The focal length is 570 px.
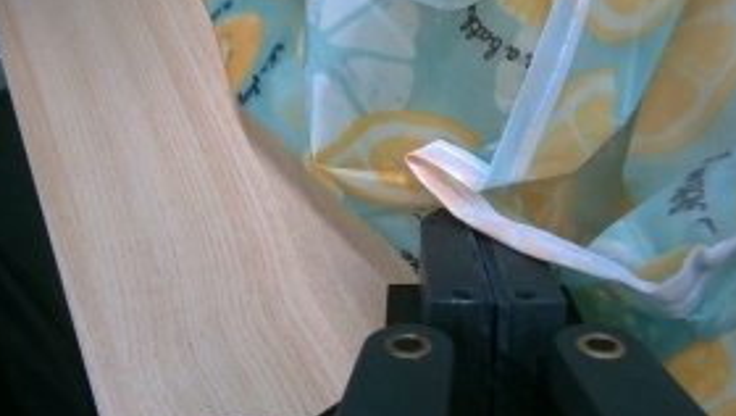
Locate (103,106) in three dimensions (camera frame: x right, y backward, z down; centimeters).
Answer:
(-9.1, -20.8, -3.5)

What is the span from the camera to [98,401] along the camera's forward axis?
0.514 ft

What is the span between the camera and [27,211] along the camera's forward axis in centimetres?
27.3

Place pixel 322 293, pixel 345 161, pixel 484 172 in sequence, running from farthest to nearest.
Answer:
pixel 322 293, pixel 345 161, pixel 484 172

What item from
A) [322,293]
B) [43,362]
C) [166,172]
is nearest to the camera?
[322,293]

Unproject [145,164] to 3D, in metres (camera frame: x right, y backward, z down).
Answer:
(-0.071, -0.192, -0.014)

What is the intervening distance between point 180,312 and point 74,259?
0.040 m

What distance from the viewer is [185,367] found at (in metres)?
0.157

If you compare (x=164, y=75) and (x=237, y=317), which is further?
(x=164, y=75)

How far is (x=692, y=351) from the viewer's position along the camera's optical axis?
0.292ft

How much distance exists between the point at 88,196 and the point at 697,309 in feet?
0.578

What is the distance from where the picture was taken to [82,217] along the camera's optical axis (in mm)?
186

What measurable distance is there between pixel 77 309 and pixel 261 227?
56 mm

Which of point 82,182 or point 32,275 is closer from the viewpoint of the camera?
point 82,182

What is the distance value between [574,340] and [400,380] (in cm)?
2.3

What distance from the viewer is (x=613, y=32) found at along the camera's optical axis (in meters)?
0.113

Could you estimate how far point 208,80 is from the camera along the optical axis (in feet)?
0.673

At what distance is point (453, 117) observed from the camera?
13.6 centimetres

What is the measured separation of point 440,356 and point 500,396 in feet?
0.054

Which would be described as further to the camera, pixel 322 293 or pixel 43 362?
pixel 43 362

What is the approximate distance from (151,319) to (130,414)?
0.084ft

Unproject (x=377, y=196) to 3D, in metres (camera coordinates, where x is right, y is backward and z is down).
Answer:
(0.002, -0.129, -0.003)

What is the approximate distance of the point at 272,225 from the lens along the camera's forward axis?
17.4 cm
